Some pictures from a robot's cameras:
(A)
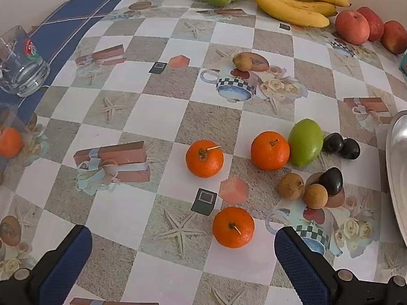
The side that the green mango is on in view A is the right.
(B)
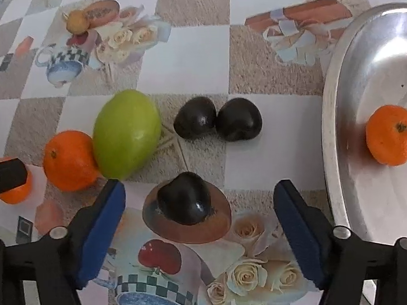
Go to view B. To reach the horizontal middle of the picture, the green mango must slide right.
